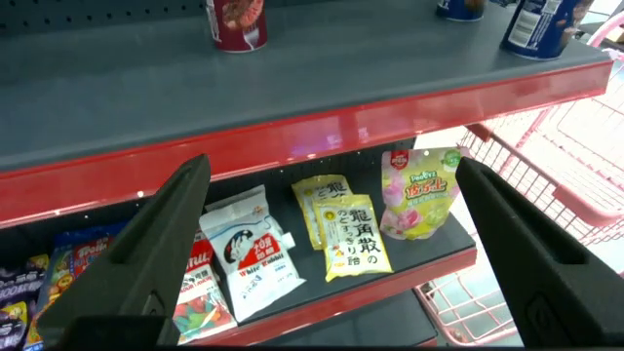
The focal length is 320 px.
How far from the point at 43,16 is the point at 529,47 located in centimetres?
61.0

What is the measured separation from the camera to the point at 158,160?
25.8cm

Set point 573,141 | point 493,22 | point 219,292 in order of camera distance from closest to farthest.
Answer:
point 493,22, point 219,292, point 573,141

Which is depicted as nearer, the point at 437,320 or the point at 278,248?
the point at 278,248

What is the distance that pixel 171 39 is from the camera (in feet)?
1.353

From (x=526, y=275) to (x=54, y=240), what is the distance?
809 millimetres

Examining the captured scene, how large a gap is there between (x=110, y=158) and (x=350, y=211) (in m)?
0.525

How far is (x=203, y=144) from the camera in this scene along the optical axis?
0.863 feet

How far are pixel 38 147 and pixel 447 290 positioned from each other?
1147mm

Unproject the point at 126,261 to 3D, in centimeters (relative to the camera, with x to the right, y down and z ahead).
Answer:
(-4.5, 2.0, 7.9)

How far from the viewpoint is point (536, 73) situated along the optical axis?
33.9cm

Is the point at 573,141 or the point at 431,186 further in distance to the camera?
the point at 573,141

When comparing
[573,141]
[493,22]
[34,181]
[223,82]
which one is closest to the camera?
[34,181]

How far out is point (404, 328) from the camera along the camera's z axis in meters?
0.951

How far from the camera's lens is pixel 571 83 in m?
0.359

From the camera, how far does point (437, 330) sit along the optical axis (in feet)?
3.155

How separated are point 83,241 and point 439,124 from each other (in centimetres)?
67.9

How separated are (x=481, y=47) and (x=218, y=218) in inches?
20.76

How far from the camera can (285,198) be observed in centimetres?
75.6

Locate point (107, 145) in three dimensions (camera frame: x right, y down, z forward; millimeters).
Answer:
(-159, -28, 251)

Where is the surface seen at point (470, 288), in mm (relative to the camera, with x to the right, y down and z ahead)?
(559, 372, 1104)

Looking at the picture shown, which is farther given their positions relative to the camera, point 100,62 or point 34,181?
point 100,62

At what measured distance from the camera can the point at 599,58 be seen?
1.183 feet
